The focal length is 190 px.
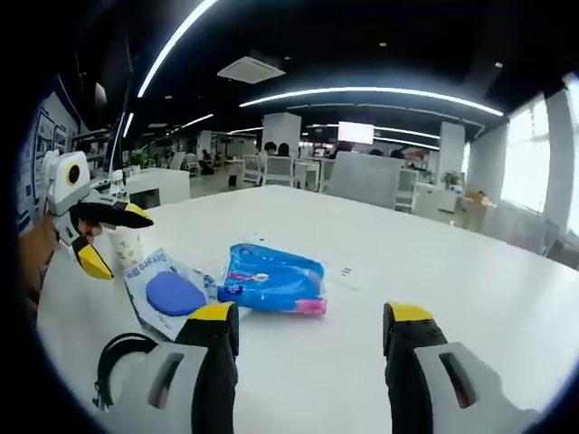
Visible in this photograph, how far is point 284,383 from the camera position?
0.429ft

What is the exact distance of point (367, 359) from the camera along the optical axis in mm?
160

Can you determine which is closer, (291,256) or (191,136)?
(291,256)

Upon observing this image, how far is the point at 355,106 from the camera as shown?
4.304m

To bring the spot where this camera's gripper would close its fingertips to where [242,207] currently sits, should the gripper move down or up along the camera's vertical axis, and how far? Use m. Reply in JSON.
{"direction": "up", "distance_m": 0.099}

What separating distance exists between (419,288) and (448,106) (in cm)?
503.6

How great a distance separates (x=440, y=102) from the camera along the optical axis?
297.1cm

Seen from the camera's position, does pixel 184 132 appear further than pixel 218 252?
Yes

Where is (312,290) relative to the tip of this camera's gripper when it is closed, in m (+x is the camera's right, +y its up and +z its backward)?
(-0.003, -0.030, -0.093)

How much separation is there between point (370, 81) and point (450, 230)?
3.573 metres

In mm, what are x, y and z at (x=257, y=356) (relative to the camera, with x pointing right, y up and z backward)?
(-50, -142, -158)

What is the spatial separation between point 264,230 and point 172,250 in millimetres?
232

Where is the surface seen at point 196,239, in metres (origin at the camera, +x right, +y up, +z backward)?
(-0.248, -0.044, -0.388)

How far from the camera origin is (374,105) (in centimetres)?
410.1

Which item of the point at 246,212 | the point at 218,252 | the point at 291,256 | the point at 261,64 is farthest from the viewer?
the point at 261,64

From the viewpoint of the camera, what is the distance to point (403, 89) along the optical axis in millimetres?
2762

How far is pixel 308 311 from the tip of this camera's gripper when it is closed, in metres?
0.103

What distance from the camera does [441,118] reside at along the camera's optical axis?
3880mm

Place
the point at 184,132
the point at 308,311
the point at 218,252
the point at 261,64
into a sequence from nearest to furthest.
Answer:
the point at 308,311 → the point at 218,252 → the point at 261,64 → the point at 184,132

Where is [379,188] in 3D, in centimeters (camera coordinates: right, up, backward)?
(46.8, 20.0, -114.0)

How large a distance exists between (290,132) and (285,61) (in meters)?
2.172

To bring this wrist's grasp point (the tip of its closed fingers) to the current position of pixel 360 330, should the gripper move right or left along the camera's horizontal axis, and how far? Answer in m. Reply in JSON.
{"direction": "right", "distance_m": 0.057}

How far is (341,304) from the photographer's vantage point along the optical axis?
249mm

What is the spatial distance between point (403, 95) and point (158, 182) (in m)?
4.787

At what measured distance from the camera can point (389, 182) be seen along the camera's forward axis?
110.7 centimetres

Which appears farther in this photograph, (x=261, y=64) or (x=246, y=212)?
(x=261, y=64)

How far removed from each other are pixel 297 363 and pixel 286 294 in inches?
3.27
